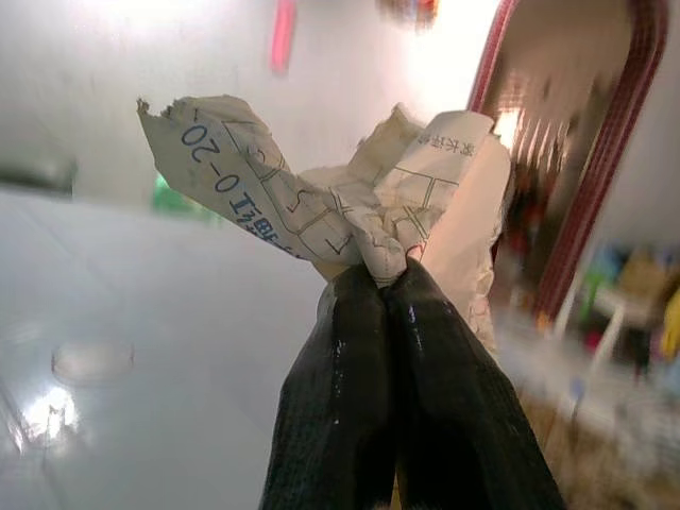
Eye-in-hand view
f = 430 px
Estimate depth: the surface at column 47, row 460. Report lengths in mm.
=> 215 millimeters.
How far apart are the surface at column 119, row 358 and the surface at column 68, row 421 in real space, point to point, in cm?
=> 6.5 centimeters.
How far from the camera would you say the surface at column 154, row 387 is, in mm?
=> 284 millimeters.
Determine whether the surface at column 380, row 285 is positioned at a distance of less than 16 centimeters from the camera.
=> Yes.
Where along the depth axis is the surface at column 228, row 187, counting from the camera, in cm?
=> 8.4 centimeters.
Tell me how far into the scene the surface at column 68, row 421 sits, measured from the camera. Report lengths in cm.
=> 24.2 centimeters.
